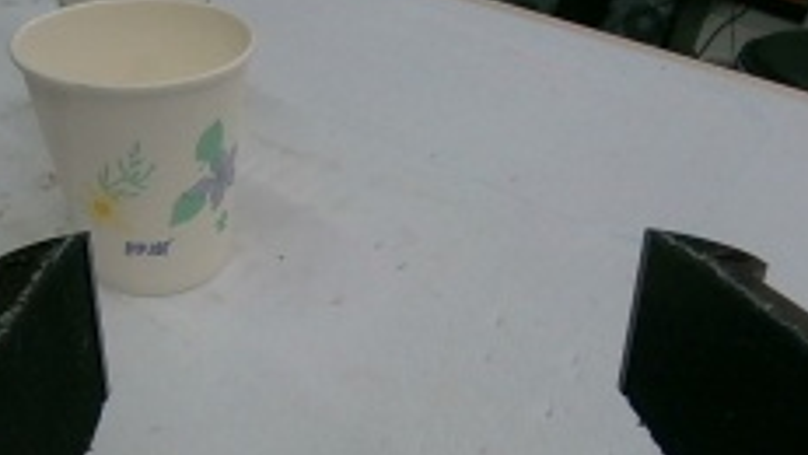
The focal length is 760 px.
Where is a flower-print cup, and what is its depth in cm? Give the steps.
Pixel: (131, 64)
Edge pixels: (131, 1), (131, 292)
Span in pixels = 292 - 1 = 291 px
True span ≈ 10.1 cm
Distance = focal length × true span / span in pixels = 760 × 10.1 / 291 = 26.4 cm
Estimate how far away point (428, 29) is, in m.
0.465
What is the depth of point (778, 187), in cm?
33.9
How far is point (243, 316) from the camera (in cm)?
25.7
